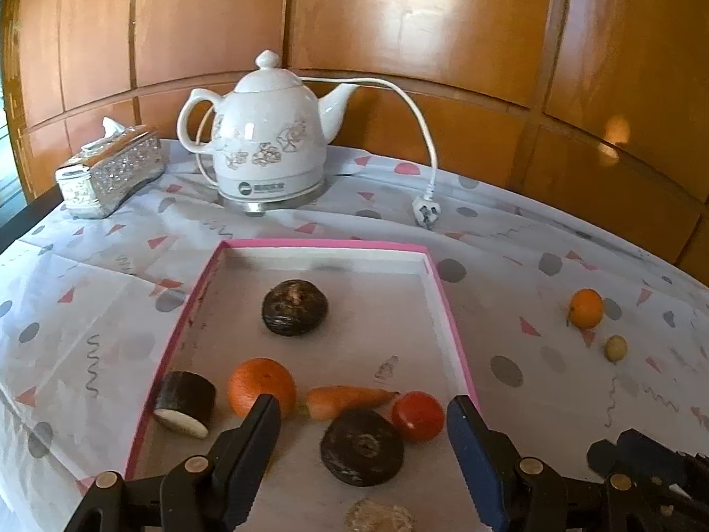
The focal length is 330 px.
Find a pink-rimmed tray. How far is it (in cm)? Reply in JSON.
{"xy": [401, 314], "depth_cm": 26.0}
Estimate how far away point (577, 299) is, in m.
0.277
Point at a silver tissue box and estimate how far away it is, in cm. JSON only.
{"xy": [109, 172], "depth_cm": 34.4}
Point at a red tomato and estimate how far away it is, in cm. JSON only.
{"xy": [418, 415], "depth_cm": 17.3}
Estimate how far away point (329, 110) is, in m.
0.341
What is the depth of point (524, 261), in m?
0.331
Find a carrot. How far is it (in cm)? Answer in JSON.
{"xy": [349, 400], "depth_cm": 18.3}
